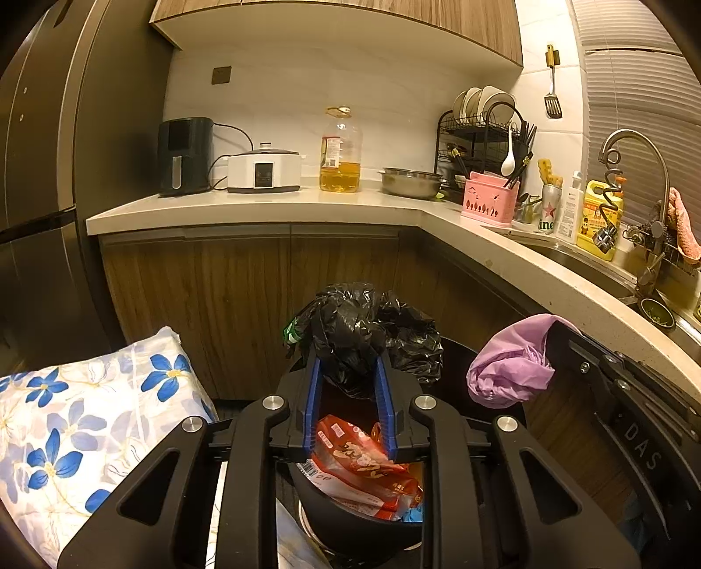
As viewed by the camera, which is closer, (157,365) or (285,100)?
(157,365)

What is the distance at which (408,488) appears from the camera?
0.214 meters

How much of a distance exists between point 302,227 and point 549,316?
2.029ft

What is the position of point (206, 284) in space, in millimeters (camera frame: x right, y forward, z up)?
(-390, 672, 5)

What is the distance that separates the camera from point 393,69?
3.135 feet

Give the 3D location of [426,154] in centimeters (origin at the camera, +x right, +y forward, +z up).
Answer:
(38.1, 116.8, 64.2)

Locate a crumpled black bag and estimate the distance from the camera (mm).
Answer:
(351,337), 110 mm

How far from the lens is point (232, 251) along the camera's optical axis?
65.3cm

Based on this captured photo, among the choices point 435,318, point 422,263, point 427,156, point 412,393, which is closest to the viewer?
point 412,393

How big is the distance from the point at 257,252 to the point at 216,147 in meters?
0.675

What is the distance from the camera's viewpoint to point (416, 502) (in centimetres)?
19.6

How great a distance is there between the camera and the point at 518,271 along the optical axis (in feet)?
1.156

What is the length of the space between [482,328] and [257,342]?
623 mm

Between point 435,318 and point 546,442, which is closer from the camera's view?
point 546,442

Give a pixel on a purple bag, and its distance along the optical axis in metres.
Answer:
(513, 368), 0.118 metres

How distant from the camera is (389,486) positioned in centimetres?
22.4

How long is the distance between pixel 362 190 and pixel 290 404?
1.116m

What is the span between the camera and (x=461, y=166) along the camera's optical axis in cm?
70.1

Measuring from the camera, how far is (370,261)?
74.6 centimetres
